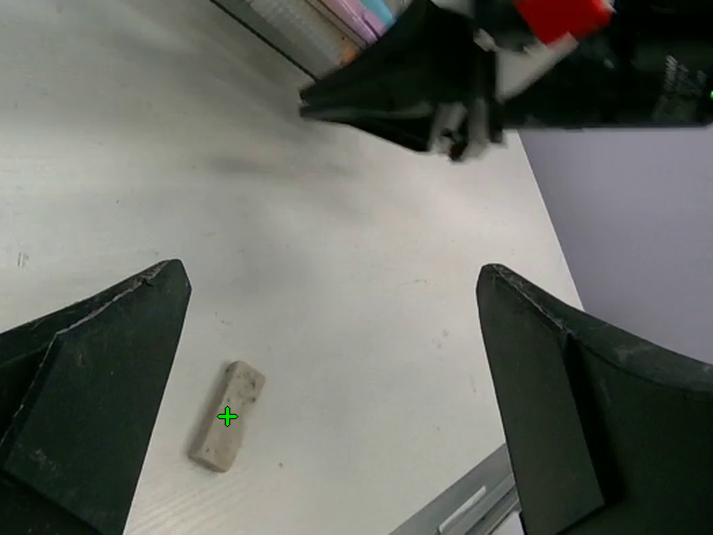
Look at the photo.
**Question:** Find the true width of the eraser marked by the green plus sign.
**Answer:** I'd say 0.9 inches.

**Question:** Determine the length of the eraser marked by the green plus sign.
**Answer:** close to 2.2 inches

